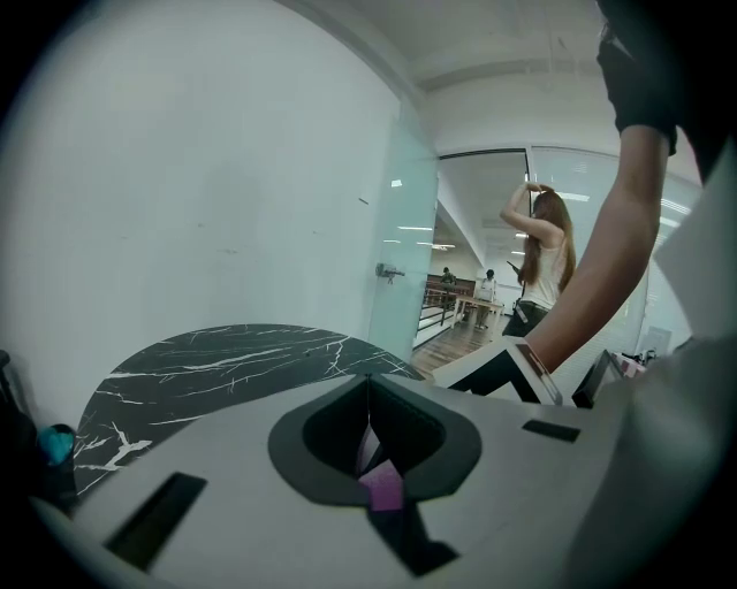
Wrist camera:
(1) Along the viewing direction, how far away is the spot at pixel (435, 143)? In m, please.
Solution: 1.48 m
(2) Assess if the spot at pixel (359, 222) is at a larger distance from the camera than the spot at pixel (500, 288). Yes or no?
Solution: no
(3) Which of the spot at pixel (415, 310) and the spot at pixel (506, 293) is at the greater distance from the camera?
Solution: the spot at pixel (506, 293)
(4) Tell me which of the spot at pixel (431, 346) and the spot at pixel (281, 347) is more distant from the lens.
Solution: the spot at pixel (431, 346)
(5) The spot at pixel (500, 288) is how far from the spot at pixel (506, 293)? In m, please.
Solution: 0.19 m
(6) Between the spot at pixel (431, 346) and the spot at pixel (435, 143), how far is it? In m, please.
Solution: 2.74 m
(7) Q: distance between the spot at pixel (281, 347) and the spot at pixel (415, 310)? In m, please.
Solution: 1.35 m
